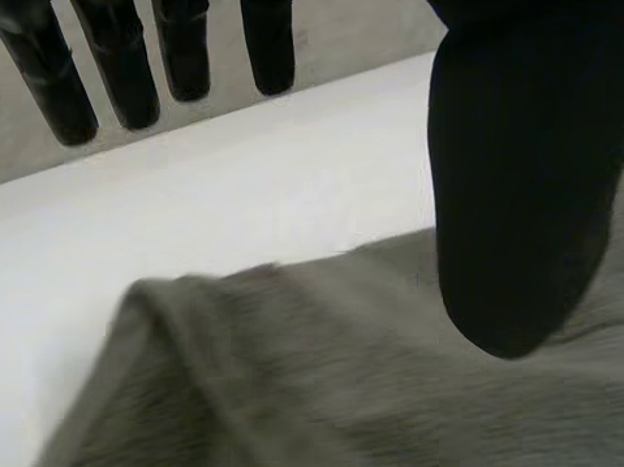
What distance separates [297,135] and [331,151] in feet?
0.211

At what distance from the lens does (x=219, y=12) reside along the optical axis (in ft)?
2.214

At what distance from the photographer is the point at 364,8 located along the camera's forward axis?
30.84 inches

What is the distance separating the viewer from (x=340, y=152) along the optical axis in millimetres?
585

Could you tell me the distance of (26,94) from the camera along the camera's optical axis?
0.587 metres

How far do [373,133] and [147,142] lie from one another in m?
0.293

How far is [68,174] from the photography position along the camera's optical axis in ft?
1.968

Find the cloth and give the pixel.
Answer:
(310, 414)

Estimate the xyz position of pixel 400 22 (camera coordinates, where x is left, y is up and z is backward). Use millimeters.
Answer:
(-140, 336, -825)

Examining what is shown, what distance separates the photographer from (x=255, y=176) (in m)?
0.551

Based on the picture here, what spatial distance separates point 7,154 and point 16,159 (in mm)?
12

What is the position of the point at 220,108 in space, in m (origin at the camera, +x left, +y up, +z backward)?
(0.130, 0.177, -0.718)

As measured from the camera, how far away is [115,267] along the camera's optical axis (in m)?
0.432

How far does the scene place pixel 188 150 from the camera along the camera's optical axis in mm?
624
